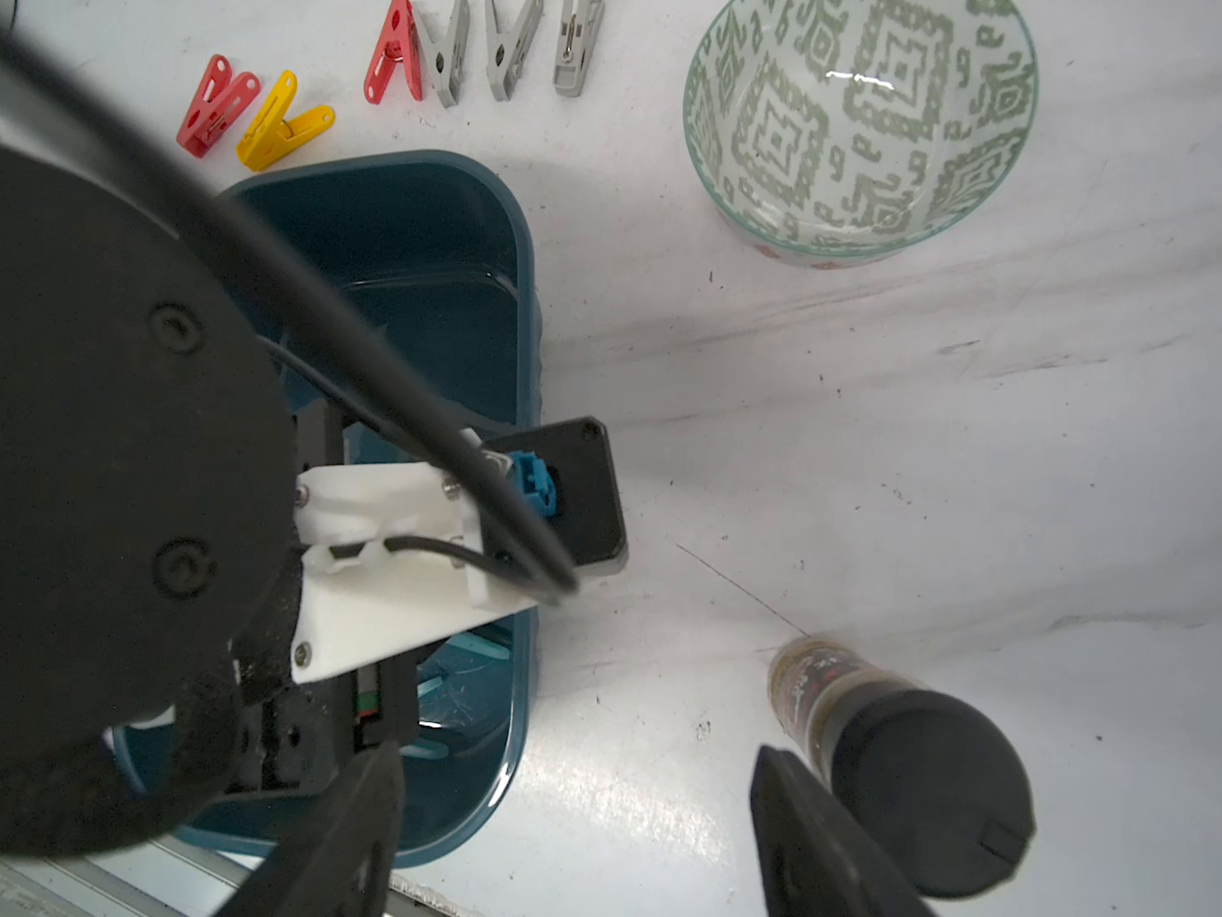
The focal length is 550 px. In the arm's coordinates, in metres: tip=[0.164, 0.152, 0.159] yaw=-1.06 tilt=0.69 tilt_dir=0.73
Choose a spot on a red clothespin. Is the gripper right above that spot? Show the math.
Red clothespin: at (221, 100)
Spot straight below the gripper: (644, 665)
Gap right in the image ≈ -0.240 m
Gap up in the image ≈ 0.290 m
Image right, in the arm's axes = (cos(yaw), sin(yaw)) = (cos(-1.06), sin(-1.06)) = (0.489, -0.872)
Image up, in the arm's axes = (-sin(yaw), cos(yaw)) = (0.872, 0.489)
Move = gap right * image right + gap up * image up = -0.240 * (0.489, -0.872) + 0.290 * (0.872, 0.489) = (0.136, 0.351) m
Goal = tip + move = (0.164, 0.152) + (0.136, 0.351) = (0.300, 0.503) m
Distance to move = sqrt(0.136^2 + 0.351^2) = 0.376 m
Lined up (within 0.02 m)? 0.376 >= 0.02, so no
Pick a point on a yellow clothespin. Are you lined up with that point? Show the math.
Yellow clothespin: at (276, 138)
Spot straight below the gripper: (644, 665)
Gap right in the image ≈ -0.201 m
Gap up in the image ≈ 0.262 m
Image right, in the arm's axes = (cos(yaw), sin(yaw)) = (cos(-1.06), sin(-1.06)) = (0.489, -0.872)
Image up, in the arm's axes = (-sin(yaw), cos(yaw)) = (0.872, 0.489)
Move = gap right * image right + gap up * image up = -0.201 * (0.489, -0.872) + 0.262 * (0.872, 0.489) = (0.130, 0.303) m
Goal = tip + move = (0.164, 0.152) + (0.130, 0.303) = (0.294, 0.455) m
Distance to move = sqrt(0.130^2 + 0.303^2) = 0.330 m
Lined up (within 0.02 m)? 0.330 >= 0.02, so no
